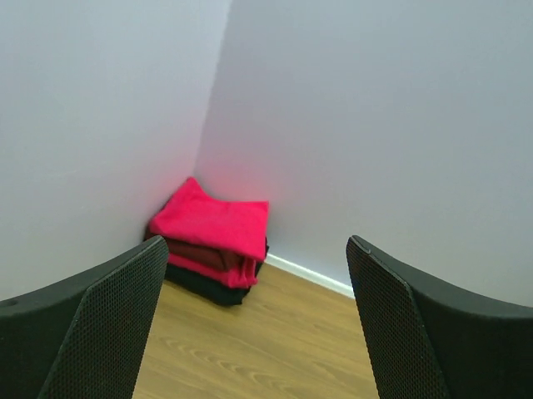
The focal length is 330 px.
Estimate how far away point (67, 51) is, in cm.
30.9
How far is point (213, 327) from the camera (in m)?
0.626
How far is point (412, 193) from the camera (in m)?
0.737
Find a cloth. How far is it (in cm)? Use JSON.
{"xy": [193, 218], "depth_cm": 67.6}
